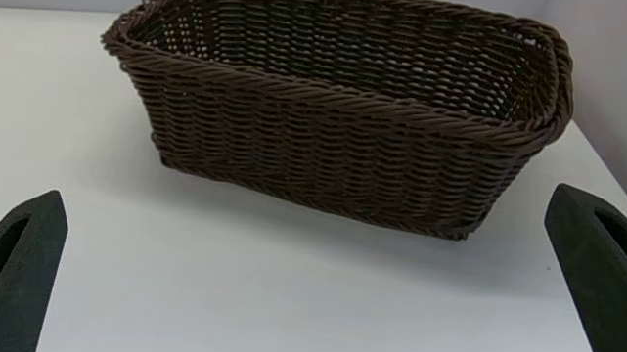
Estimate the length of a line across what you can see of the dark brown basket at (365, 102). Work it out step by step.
Actual span ≈ 25.3 cm
Opposite edges: (119, 59), (554, 140)
Span in pixels = √((554 − 119)² + (140 − 59)²) = 442 px
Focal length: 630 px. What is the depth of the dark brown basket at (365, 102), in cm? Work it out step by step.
Distance from the camera = focal length × actual span / span in pixels = 630 × 25.3 / 442 = 36.1 cm
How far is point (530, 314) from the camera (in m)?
0.362
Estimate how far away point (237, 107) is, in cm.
38.8
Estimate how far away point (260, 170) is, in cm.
42.3
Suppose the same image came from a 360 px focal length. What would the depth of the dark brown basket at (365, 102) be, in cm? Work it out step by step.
Distance from the camera = focal length × actual span / span in pixels = 360 × 25.3 / 442 = 20.6 cm
